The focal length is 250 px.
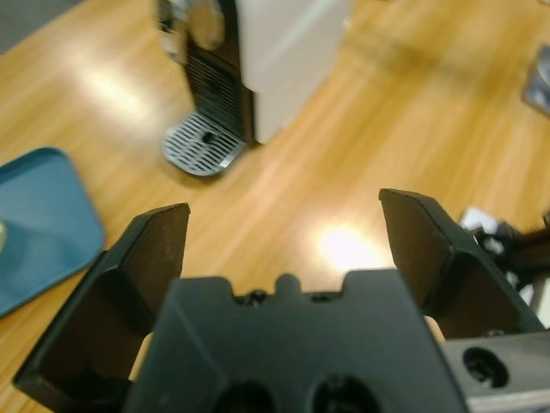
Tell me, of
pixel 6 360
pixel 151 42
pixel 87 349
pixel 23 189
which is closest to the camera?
pixel 87 349

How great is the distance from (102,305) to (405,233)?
104mm

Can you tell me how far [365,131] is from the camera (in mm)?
371

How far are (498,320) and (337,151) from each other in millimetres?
318

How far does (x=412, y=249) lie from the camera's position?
94 mm

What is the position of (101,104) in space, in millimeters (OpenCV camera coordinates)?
(-246, -163, 348)

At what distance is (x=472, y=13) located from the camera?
1.603 feet

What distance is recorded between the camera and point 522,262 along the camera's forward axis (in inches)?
10.19

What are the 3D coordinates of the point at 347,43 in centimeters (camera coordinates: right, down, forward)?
(11.3, -30.2, 42.8)

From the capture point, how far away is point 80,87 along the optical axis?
35.5cm

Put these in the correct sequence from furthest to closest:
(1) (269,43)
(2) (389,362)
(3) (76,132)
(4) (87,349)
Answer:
(3) (76,132), (1) (269,43), (4) (87,349), (2) (389,362)

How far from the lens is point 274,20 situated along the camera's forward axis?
0.199m

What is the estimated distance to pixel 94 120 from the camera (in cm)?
34.0

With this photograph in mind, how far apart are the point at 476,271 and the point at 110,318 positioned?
0.342 ft

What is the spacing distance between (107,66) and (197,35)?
10.58 inches

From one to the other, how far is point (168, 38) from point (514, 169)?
470 millimetres

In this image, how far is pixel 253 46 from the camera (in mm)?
202

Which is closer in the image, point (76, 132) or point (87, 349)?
point (87, 349)

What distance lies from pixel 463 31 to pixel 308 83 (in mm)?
374

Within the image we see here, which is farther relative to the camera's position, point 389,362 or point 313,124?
point 313,124

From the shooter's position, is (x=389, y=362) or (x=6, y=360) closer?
(x=389, y=362)

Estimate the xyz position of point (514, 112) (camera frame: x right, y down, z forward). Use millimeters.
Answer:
(383, -181, 408)

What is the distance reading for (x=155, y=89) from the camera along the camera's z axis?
36.4cm
